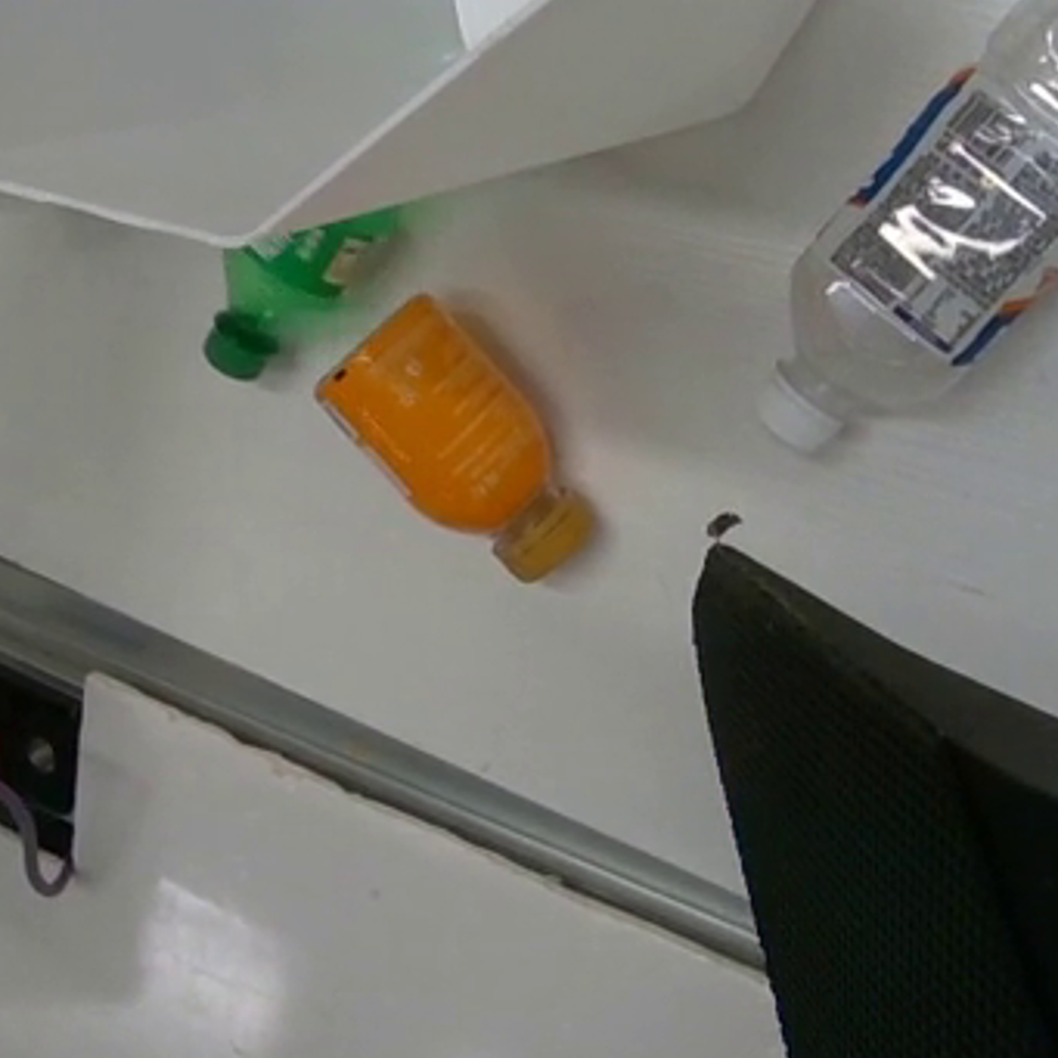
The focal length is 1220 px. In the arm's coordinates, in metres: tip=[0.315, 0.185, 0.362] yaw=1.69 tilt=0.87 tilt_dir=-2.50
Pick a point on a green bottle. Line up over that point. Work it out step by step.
Green bottle: at (290, 277)
Spot straight below the gripper: (818, 352)
Error right in the image ≈ -0.209 m
Error up in the image ≈ 0.018 m
Image right, in the arm's axes = (cos(yaw), sin(yaw)) = (cos(1.69), sin(1.69)) = (-0.119, 0.993)
Image up, in the arm's axes = (-sin(yaw), cos(yaw)) = (-0.993, -0.119)
Move = error right × image right + error up × image up = -0.209 × (-0.119, 0.993) + 0.018 × (-0.993, -0.119) = (0.007, -0.210) m
Goal = tip + move = (0.315, 0.185) + (0.007, -0.210) = (0.322, -0.025) m
Length of the move = √(0.007² + (-0.210)²) = 0.210 m
Lined up before moving (within 0.02 m)? 0.210 ≥ 0.02, so no
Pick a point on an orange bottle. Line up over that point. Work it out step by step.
Orange bottle: at (420, 395)
Spot straight below the gripper: (818, 352)
Error right in the image ≈ -0.143 m
Error up in the image ≈ -0.024 m
Image right, in the arm's axes = (cos(yaw), sin(yaw)) = (cos(1.69), sin(1.69)) = (-0.119, 0.993)
Image up, in the arm's axes = (-sin(yaw), cos(yaw)) = (-0.993, -0.119)
Move = error right × image right + error up × image up = -0.143 × (-0.119, 0.993) + (-0.024) × (-0.993, -0.119) = (0.041, -0.139) m
Goal = tip + move = (0.315, 0.185) + (0.041, -0.139) = (0.356, 0.046) m
Length of the move = √(0.041² + (-0.139)²) = 0.145 m
Lined up before moving (within 0.02 m)? 0.145 ≥ 0.02, so no
